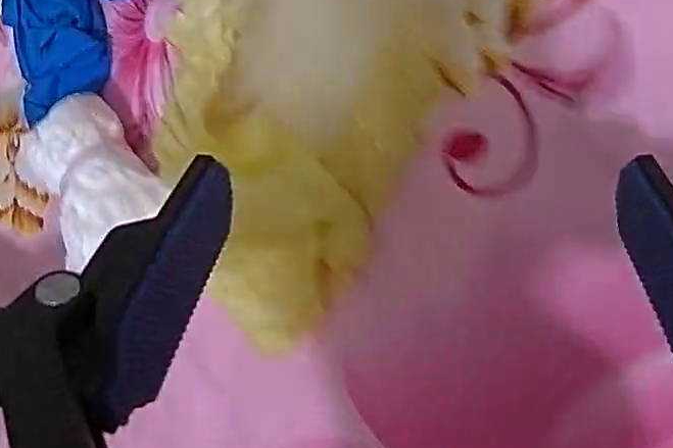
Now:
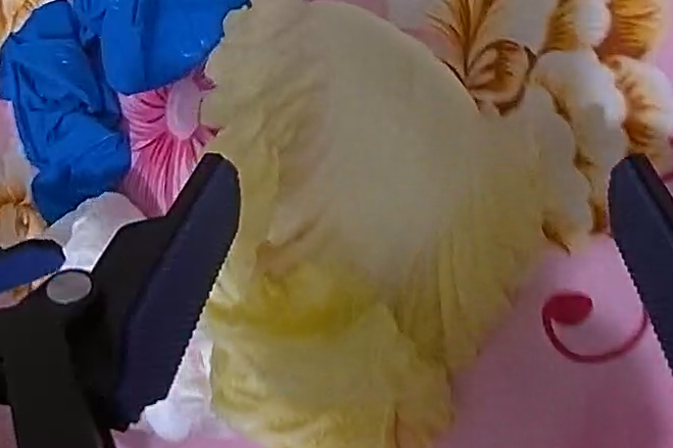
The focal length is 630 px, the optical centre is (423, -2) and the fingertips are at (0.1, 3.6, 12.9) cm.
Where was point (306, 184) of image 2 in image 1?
[254, 61]
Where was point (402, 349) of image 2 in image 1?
[328, 195]
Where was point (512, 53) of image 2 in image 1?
out of view
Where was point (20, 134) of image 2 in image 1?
[17, 53]
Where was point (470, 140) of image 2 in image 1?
[383, 5]
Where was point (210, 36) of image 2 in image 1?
out of view
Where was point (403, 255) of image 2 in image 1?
[331, 111]
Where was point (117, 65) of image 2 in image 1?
out of view
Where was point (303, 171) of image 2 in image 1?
[252, 51]
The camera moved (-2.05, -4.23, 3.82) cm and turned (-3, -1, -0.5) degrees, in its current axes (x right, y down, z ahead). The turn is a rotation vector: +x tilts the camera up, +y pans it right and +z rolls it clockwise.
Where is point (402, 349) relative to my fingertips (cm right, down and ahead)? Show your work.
In image 1: (328, 195)
Lens distortion: too large to triangulate
Estimated depth ≈ 13.7 cm
Right of the camera ≈ -0.5 cm
Down from the camera ≈ 8.6 cm
From the fingertips = (right, down, depth) − fingertips = (-0.5, 8.6, 13.7) − (0.1, 3.6, 12.9) = (-0.6, 5.0, 0.8) cm
Between the fingers? no
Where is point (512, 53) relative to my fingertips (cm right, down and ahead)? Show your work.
In image 1: out of view, so can't triangulate
Estimated depth ≈ 15.1 cm
Right of the camera = (x − centre x) × depth / focal length = (512 − 423) × 15.1 / 630 = 2.1 cm
Down from the camera = (y − centre y) × depth / focal length = (53 − (-2)) × 15.1 / 630 = 1.3 cm
From the fingertips = (right, down, depth) − fingertips = (2.1, 1.3, 15.1) − (0.1, 3.6, 12.9) = (2.0, -2.3, 2.2) cm
Between the fingers? no
